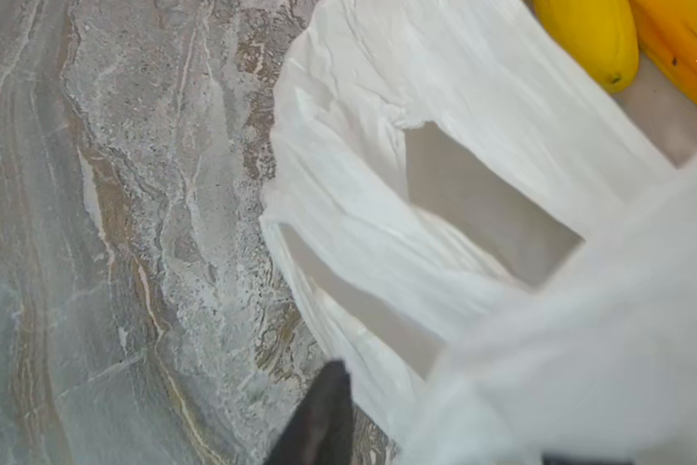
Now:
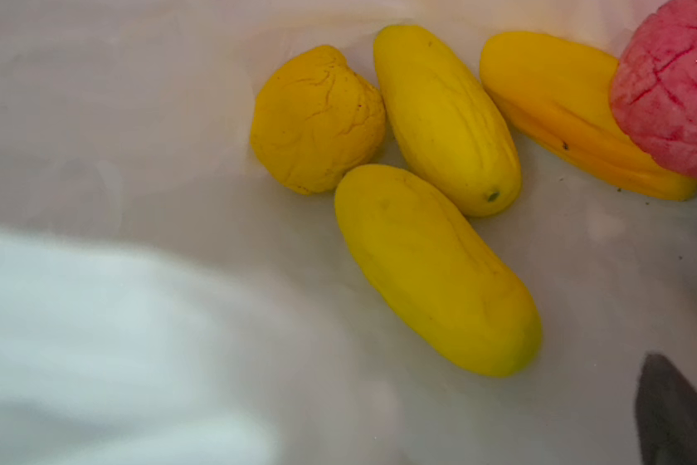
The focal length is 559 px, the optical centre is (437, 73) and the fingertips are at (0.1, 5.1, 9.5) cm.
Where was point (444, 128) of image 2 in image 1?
[595, 11]
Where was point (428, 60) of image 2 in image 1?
out of view
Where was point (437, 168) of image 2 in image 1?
[577, 39]
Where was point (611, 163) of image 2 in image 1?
out of view
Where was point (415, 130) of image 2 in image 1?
[567, 3]
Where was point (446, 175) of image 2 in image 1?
[584, 48]
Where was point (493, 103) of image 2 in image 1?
[629, 4]
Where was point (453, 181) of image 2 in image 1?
[589, 55]
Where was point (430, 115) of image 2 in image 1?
out of view
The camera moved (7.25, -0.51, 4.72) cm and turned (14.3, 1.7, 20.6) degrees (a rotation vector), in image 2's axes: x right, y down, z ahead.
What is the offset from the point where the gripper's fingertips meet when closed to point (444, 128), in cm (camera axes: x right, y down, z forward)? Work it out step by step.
In image 1: (595, 11)
Lens distortion: small
Without the rotation = (595, 11) rotated by (-14.3, -1.7, -20.6) degrees = (570, 100)
Parallax in x = 570 - 444 = 126 px
Pixels from centre = 570 - 437 = 133 px
Depth = (focal length * move right - pixels from centre * move ahead) / parallax = (559 * 7.25 - 133 * 4.72) / 126 = (4052.75 - 627.76) / 126 = 3424.99 / 126 = 27.2 cm
Right of the camera: about 0.3 cm
Down from the camera: about 2.5 cm
From the fingertips = (right, down, depth) - fingertips = (0.3, 2.5, 27.2) - (0.1, 5.1, 9.5) = (0.2, -2.6, 17.7) cm
Would closing now pinch that exact spot? no
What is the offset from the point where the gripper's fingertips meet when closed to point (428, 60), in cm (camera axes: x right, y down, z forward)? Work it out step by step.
In image 1: out of view, so can't triangulate
Depth: about 30.8 cm
Right of the camera = (x - centre x) * depth / focal length = (428 - 437) * 30.8 / 559 = -0.5 cm
Down from the camera = (y - centre y) * depth / focal length = (60 - 73) * 30.8 / 559 = -0.7 cm
From the fingertips = (right, down, depth) - fingertips = (-0.5, -0.7, 30.8) - (0.1, 5.1, 9.5) = (-0.6, -5.8, 21.3) cm
Would closing now pinch that exact spot? no
